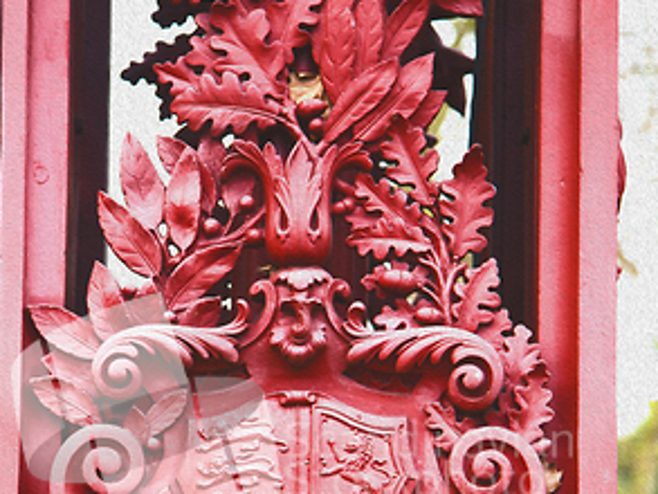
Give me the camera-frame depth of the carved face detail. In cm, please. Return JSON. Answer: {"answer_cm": 169}
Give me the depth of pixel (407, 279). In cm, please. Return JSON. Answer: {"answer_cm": 170}
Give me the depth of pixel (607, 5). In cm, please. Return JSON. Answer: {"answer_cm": 175}
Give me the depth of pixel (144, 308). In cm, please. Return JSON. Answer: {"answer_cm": 169}
